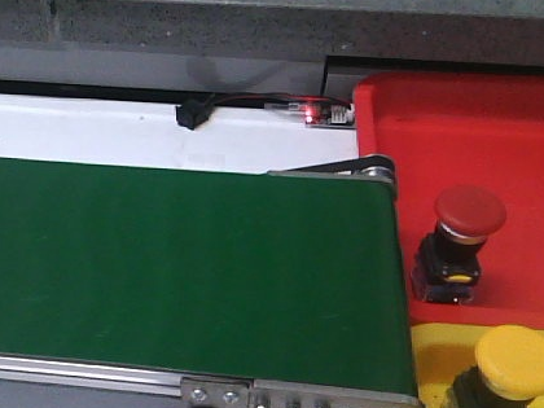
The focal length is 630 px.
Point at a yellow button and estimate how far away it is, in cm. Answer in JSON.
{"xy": [518, 364], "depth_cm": 28.6}
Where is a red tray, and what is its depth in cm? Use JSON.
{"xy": [516, 137], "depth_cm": 50.5}
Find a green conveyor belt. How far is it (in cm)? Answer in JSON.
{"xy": [181, 271], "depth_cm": 34.0}
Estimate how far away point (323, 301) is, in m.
0.323
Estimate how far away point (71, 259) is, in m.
0.348
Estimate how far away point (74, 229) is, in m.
0.362
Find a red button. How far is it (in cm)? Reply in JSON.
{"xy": [470, 210], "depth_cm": 35.0}
